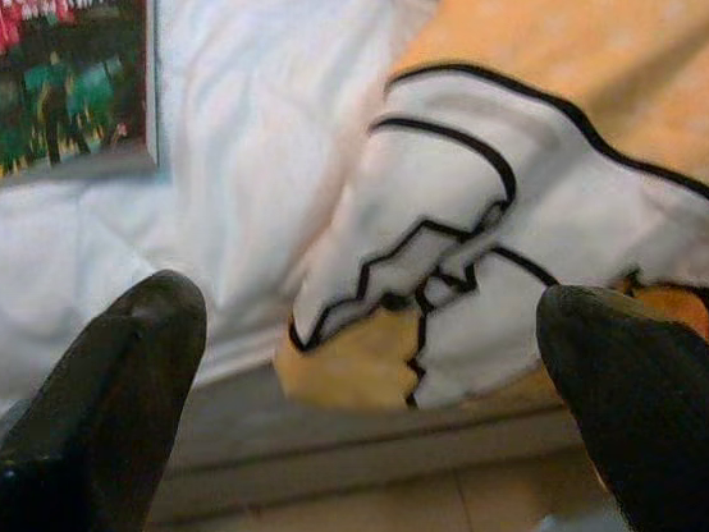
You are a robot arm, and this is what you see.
<question>depth from camera for the spot at (548,10)
Use inches. Digits only.</question>
<answer>9.3</answer>
<question>camera to the spot at (457,106) distance pls
Use inches. Digits only.</question>
<answer>9.1</answer>
<question>depth from camera for the spot at (96,91)
Use inches. Digits only.</question>
<answer>10.2</answer>
<question>Could you estimate how far the spot at (700,290) is from the camera? Use inches. Digits only.</question>
<answer>11.4</answer>
<question>Compute the norm of the vector from the spot at (457,106) to the spot at (339,381). Use inches. Digits only.</question>
<answer>6.0</answer>
<question>What depth would a depth sensor at the camera report for the spot at (339,381)? Use inches. Digits only.</question>
<answer>11.1</answer>
<question>For this image, determine the depth of the spot at (15,170). Use inches. Digits only.</question>
<answer>9.7</answer>
